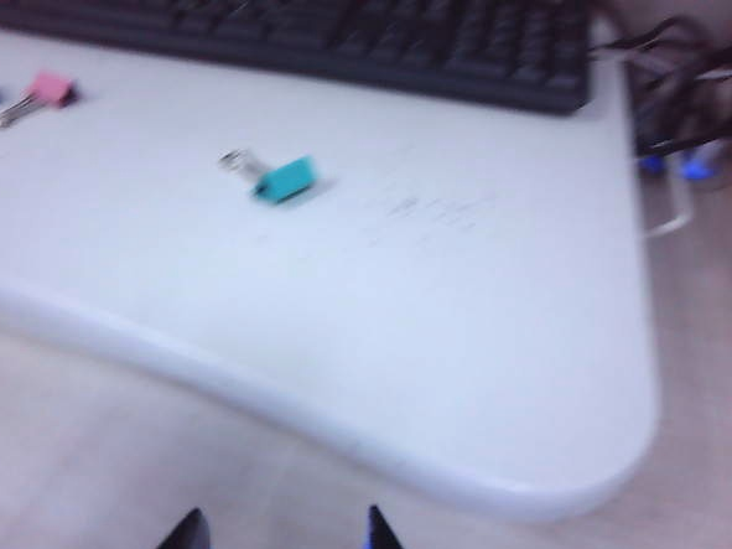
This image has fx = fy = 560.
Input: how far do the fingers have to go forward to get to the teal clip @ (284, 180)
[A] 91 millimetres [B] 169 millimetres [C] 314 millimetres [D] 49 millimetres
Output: [B]
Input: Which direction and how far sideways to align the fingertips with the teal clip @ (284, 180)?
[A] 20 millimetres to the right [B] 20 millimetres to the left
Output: [B]
